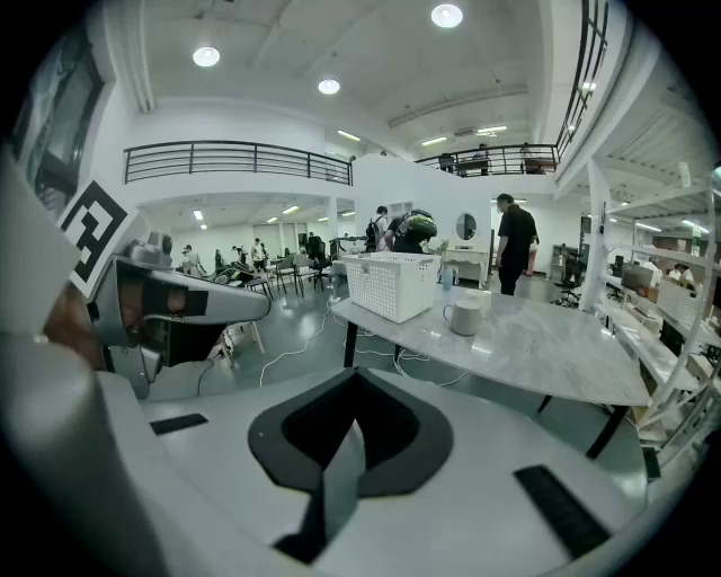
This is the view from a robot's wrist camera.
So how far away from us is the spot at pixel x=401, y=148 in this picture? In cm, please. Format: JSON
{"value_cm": 511.7}
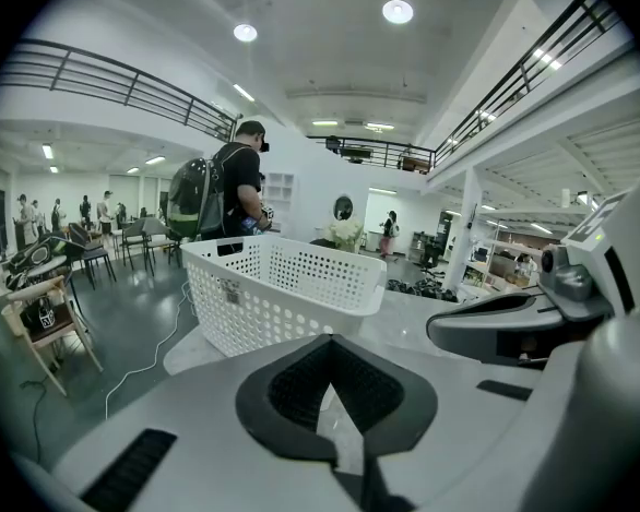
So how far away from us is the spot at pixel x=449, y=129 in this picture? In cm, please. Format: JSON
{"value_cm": 288.0}
